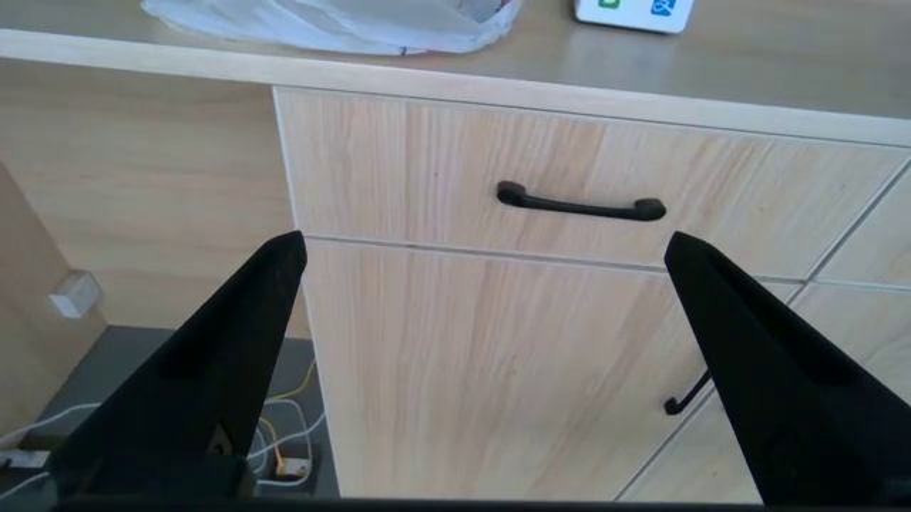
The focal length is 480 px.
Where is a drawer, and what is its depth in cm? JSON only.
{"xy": [400, 162], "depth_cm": 34.4}
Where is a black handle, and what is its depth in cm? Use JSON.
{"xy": [646, 211], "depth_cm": 35.5}
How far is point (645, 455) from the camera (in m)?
0.65
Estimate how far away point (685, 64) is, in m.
0.36
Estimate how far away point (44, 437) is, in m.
1.06
